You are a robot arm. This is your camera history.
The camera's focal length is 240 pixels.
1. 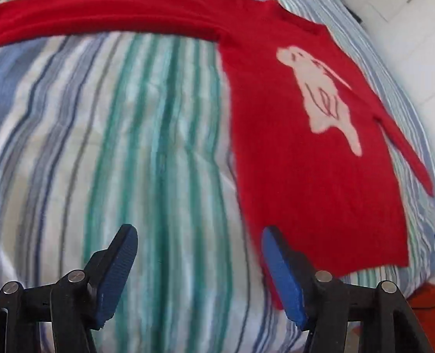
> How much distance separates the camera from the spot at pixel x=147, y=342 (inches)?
4.7
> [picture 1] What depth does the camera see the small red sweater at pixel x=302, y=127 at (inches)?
10.2
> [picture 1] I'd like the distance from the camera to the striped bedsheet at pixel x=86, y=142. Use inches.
5.8
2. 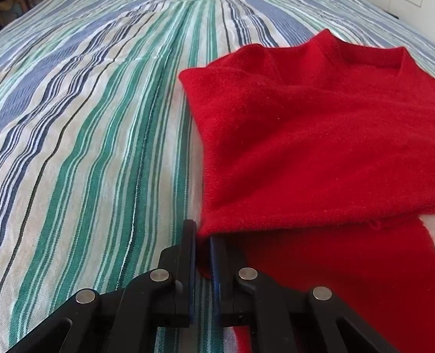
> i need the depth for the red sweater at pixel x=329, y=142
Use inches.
5.0
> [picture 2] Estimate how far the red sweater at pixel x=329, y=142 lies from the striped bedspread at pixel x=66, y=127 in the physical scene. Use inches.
6.7
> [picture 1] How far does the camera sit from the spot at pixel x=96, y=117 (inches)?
6.2
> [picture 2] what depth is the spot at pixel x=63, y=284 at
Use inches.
3.1
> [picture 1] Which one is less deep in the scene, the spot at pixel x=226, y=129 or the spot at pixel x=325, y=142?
spot at pixel x=226, y=129
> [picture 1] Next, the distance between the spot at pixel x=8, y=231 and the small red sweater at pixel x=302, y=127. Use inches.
11.3
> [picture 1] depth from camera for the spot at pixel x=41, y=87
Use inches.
5.6
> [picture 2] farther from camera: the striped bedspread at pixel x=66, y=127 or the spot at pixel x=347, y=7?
spot at pixel x=347, y=7
